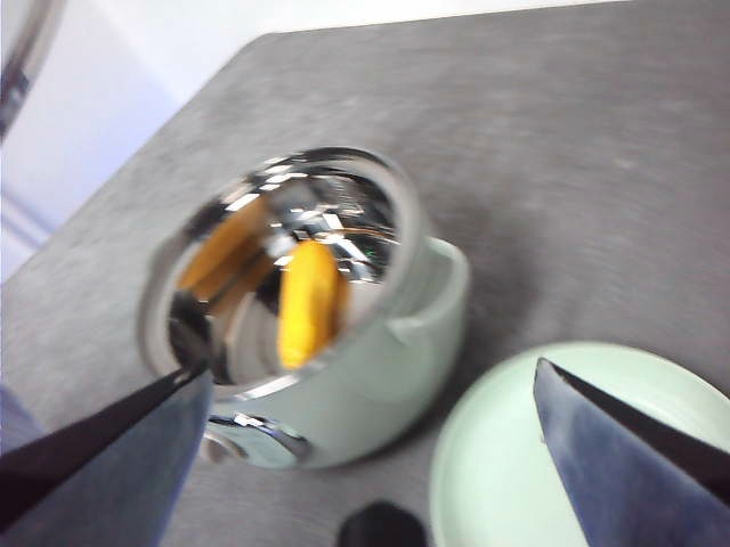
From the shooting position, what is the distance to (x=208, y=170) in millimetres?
807

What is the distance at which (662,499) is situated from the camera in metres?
0.08

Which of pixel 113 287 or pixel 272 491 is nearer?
pixel 272 491

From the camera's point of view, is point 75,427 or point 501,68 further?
point 501,68

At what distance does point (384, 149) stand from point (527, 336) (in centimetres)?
33.3

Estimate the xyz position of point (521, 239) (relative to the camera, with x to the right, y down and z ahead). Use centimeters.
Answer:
(13.7, -3.0, 47.6)

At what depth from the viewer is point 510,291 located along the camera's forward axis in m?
0.45

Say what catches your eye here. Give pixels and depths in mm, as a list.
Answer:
- blurred yellow-orange corn cob (309, 301): 411 mm

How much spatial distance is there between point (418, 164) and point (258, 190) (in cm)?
22.2

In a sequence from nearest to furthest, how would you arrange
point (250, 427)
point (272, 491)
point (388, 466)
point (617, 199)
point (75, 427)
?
point (75, 427), point (250, 427), point (388, 466), point (272, 491), point (617, 199)

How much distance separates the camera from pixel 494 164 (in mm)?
552

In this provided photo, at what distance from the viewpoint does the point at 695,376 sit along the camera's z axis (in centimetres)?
32.0

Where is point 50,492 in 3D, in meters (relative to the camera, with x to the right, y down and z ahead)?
(-0.044, 0.030, 0.069)

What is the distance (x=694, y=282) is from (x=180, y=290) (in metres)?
0.40

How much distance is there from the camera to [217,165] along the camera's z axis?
2.636 ft

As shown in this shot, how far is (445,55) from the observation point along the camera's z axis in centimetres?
73.0

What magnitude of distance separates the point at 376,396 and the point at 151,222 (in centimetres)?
56.5

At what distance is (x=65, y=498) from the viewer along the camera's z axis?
72 millimetres
